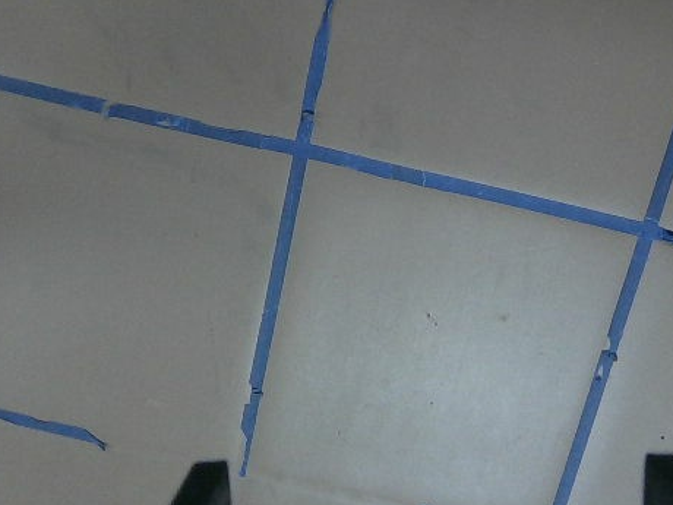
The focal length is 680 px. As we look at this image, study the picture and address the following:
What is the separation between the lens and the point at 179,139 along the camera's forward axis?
45.9 centimetres

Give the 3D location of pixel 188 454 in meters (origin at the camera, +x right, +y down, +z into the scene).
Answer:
(-0.110, 0.150, 0.520)

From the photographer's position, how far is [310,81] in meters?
0.441

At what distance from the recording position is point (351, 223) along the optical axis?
462 millimetres

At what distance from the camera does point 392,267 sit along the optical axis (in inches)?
18.41

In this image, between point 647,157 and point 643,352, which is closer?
point 647,157

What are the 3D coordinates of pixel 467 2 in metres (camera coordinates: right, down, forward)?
(0.082, -0.157, 0.419)

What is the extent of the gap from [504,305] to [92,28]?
329 millimetres

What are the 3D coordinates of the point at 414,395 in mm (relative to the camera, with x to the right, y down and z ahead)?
(56, 103, 491)

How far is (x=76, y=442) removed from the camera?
20.73 inches

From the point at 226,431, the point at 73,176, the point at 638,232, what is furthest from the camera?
the point at 226,431

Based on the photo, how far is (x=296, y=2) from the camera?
429 millimetres

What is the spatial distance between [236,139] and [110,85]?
8.9 cm

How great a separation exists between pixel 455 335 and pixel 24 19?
356mm

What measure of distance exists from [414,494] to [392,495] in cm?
1.6

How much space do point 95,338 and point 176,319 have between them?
0.061 meters

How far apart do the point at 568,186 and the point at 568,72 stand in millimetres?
74

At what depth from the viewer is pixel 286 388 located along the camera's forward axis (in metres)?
0.499

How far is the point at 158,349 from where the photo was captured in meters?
0.500

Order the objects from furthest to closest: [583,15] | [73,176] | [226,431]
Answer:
[226,431], [73,176], [583,15]

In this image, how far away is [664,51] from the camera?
0.414 m

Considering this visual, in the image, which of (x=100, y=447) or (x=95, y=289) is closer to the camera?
(x=95, y=289)

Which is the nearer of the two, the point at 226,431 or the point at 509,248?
the point at 509,248
